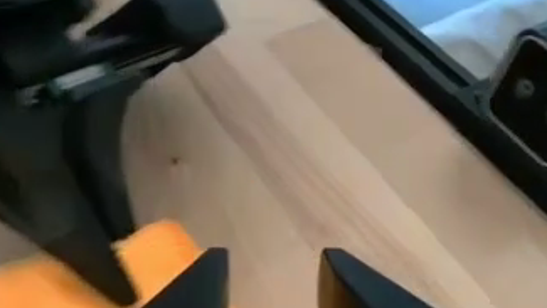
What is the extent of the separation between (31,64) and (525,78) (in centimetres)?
18.5

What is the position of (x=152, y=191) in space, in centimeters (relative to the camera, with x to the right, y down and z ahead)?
(-5.4, 1.6, 23.6)

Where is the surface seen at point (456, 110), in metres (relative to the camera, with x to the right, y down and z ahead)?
(0.085, -0.020, 0.264)

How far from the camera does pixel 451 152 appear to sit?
0.254 metres

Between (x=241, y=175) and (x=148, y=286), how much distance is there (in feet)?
0.227

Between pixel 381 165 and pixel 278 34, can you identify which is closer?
pixel 381 165

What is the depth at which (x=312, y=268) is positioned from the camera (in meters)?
0.214

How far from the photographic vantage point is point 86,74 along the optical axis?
18.6 cm

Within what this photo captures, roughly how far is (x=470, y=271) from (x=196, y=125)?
13.6cm

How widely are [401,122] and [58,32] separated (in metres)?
0.161

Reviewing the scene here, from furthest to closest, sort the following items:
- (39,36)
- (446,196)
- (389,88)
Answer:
(389,88), (446,196), (39,36)

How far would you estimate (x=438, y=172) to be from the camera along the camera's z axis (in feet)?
0.807

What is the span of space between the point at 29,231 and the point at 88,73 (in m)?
0.060

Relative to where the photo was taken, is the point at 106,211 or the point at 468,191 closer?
the point at 106,211

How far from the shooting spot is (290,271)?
8.39 inches

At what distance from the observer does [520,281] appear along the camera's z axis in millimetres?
213

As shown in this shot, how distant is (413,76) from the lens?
0.283m

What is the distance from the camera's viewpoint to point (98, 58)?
7.51 inches

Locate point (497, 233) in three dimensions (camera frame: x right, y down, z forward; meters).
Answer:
(0.090, 0.032, 0.227)

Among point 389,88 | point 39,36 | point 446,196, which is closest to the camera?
point 39,36

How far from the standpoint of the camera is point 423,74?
0.914 feet

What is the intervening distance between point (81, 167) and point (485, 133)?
0.575 ft

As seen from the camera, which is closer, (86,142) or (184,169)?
(86,142)
